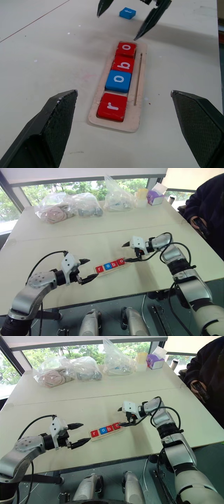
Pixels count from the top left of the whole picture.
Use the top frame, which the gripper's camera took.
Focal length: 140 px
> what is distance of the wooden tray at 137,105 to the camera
6.5 inches or so.
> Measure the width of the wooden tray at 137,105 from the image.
Roughly 2.4 inches.
